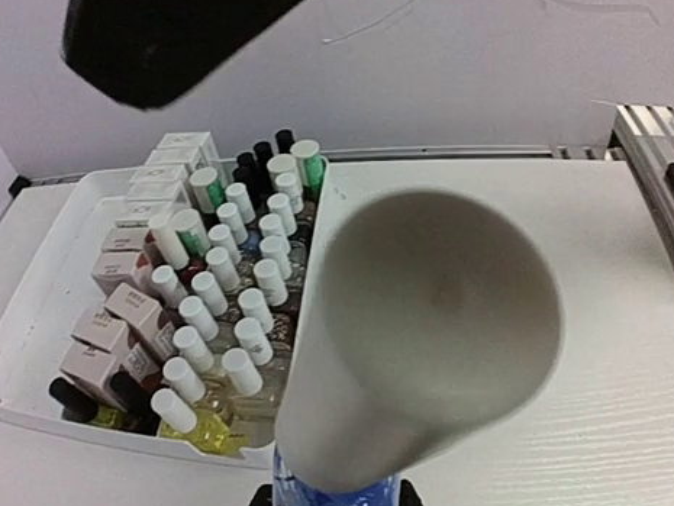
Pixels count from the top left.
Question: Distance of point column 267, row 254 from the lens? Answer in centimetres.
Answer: 31.9 centimetres

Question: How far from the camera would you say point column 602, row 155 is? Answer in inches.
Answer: 18.5 inches

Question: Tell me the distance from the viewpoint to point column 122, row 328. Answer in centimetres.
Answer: 28.9 centimetres

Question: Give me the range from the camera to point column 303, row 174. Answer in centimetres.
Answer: 39.2 centimetres

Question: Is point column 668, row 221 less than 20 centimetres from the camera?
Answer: no

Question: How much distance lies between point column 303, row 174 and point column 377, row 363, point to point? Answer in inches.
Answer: 14.2 inches

